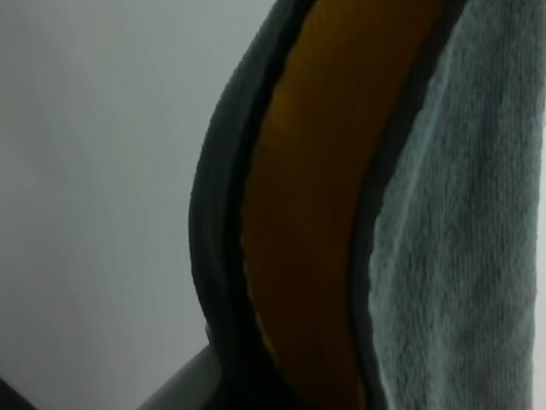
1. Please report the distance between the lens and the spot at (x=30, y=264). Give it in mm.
596 mm
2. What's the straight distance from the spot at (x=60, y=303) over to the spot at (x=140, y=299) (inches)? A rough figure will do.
2 in
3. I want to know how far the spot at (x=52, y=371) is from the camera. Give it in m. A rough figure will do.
0.62 m
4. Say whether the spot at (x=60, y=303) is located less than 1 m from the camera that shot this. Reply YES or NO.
YES
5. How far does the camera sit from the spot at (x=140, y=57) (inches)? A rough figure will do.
22 in
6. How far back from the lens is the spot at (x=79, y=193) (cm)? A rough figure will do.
58 cm
